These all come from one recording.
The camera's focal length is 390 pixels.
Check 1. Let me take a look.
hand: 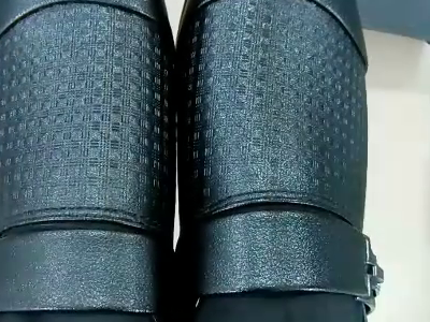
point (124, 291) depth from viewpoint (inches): 3.8
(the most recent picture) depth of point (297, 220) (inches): 4.2
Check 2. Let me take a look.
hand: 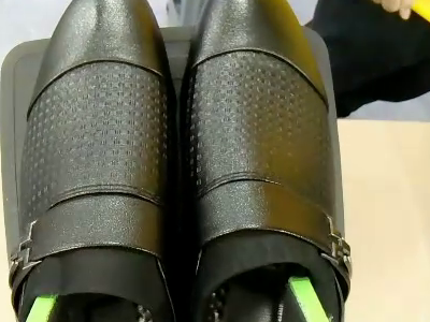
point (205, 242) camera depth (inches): 5.1
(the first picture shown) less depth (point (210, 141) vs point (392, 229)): point (210, 141)
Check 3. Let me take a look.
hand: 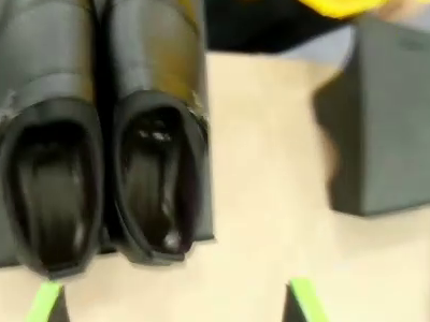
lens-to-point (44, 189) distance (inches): 11.2
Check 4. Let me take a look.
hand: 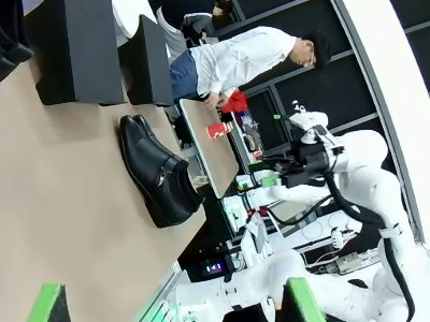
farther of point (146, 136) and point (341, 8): point (341, 8)
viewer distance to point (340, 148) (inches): 34.2
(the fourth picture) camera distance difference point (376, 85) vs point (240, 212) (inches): 71.6
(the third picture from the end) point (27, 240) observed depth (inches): 5.0
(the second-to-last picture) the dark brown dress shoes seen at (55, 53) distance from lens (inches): 9.5
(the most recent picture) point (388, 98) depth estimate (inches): 160.6
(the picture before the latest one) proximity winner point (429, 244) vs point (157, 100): point (157, 100)
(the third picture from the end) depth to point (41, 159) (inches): 5.5
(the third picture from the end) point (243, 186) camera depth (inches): 5.2
